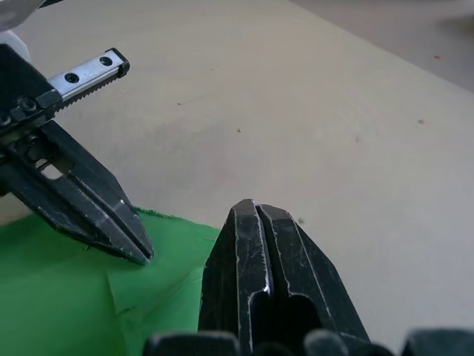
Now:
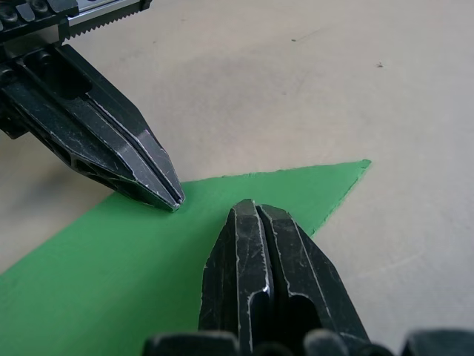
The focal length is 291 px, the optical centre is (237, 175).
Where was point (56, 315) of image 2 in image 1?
out of view
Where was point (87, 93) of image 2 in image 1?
moved
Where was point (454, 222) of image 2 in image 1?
hidden
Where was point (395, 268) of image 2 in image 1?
hidden
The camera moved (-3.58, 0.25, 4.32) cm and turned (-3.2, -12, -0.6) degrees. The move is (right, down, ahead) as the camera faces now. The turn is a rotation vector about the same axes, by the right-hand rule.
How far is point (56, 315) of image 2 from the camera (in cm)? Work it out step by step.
In image 1: out of view, so can't triangulate
Depth ≈ 9.6 cm
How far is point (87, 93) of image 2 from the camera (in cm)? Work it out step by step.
In image 1: it moved, so can't triangulate
Depth ≈ 10.6 cm
